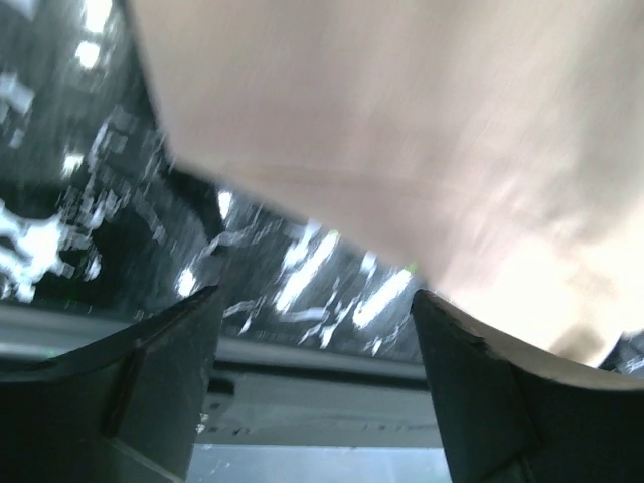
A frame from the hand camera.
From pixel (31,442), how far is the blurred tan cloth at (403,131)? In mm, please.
It comes to 112 millimetres.
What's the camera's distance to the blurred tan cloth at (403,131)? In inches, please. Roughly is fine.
About 5 inches.
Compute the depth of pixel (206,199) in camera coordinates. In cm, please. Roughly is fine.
Close to 13 centimetres.
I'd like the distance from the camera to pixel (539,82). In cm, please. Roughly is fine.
11 centimetres or so.
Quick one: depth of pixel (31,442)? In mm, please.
Depth: 48 millimetres.
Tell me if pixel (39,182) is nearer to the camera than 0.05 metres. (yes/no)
no
